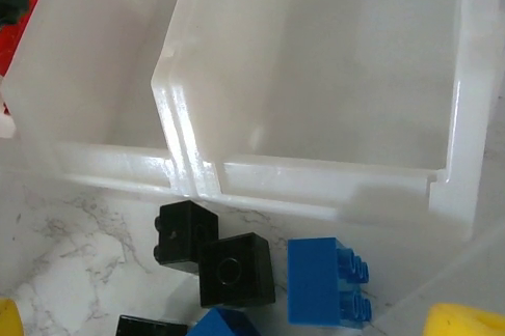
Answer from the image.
- For the gripper to line itself up with the marble seen at <64, 248>, does it need to move left or right?
A: left
B: right
- A
- Left or right: which way does the marble seen at <64, 248> travel to reach the blue plastic brick seen at <327, 274> in this shot?
A: left
B: right
- B
- is the blue plastic brick seen at <327, 274> closer to the camera than the marble seen at <64, 248> or farther? choose one please
A: farther
B: closer
- B
